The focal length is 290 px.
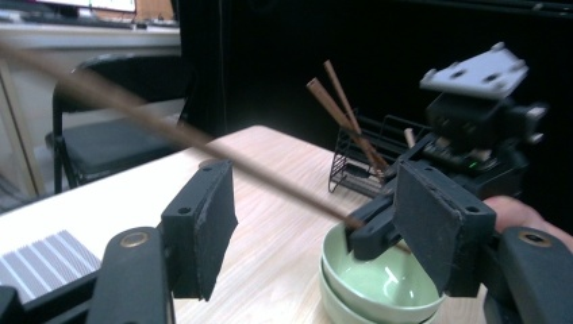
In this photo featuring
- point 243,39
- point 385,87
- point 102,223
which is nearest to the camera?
point 102,223

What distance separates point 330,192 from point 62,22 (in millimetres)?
1517

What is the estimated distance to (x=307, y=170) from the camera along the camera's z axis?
60.2 centimetres

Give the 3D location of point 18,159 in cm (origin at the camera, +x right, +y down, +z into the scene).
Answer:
(-117.2, -0.8, 126.7)

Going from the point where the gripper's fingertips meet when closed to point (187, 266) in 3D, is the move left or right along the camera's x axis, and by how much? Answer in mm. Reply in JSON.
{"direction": "left", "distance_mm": 34}

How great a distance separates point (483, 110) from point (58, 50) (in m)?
1.56

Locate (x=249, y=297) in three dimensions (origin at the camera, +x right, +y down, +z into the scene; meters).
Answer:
(-0.042, 0.151, 0.323)

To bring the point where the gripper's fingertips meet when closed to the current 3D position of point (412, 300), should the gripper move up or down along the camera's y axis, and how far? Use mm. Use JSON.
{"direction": "down", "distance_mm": 136}

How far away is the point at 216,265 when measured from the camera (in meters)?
0.08

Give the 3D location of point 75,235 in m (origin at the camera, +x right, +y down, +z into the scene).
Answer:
(-0.268, 0.094, 0.367)

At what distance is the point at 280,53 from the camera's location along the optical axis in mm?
1340

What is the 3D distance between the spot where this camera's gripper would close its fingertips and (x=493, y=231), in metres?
0.06

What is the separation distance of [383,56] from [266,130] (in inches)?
23.12

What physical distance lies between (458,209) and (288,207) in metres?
0.42

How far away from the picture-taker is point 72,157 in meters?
0.94

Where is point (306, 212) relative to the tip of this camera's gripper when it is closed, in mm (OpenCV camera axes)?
(21, 75, 362)

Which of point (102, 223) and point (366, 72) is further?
point (366, 72)

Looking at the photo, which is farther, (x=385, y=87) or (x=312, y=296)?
(x=385, y=87)

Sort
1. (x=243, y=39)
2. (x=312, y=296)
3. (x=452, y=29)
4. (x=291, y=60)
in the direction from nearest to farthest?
(x=312, y=296)
(x=452, y=29)
(x=291, y=60)
(x=243, y=39)

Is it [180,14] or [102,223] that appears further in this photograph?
[180,14]

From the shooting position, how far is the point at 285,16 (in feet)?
4.12

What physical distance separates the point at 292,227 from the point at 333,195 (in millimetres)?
127

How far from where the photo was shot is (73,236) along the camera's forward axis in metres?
0.36

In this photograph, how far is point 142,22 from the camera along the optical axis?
166.9cm

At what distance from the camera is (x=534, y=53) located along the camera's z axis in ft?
2.68

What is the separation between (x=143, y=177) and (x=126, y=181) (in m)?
0.03

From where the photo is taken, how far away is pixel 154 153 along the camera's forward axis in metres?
1.06
